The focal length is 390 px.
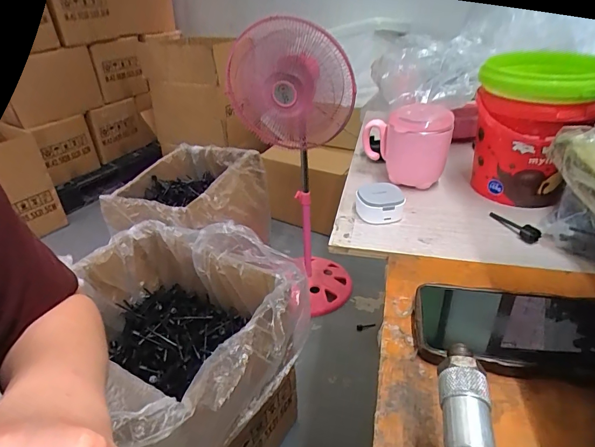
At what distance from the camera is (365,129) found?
0.539 meters

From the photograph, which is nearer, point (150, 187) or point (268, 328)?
point (268, 328)

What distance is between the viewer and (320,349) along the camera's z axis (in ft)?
3.817

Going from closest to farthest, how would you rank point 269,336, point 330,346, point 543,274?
point 543,274, point 269,336, point 330,346

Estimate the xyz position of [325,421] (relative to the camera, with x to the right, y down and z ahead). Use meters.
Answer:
(0.076, 0.531, 1.061)

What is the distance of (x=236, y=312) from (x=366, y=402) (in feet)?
1.449

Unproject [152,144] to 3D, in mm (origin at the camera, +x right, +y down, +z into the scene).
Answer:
(-861, -467, 2350)

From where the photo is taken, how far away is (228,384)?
22.84 inches

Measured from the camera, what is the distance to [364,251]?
42.3cm

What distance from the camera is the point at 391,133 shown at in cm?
50.2

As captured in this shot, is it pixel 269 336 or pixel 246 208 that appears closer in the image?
pixel 269 336

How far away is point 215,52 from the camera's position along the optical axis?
1624mm

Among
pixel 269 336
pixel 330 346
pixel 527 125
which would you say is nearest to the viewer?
pixel 527 125

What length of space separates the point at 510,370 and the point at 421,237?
0.583 feet

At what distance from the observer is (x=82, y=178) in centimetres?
208.2

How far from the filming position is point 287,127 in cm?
105.9

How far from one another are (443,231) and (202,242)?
557mm

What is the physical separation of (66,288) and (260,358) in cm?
39.9

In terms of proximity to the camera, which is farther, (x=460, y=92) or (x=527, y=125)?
(x=460, y=92)

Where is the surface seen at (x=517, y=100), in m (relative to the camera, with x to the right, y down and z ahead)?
(0.230, -0.129, 0.414)

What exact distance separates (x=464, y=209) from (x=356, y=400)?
0.753m

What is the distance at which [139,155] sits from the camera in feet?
7.658

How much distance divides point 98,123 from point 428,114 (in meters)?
2.162
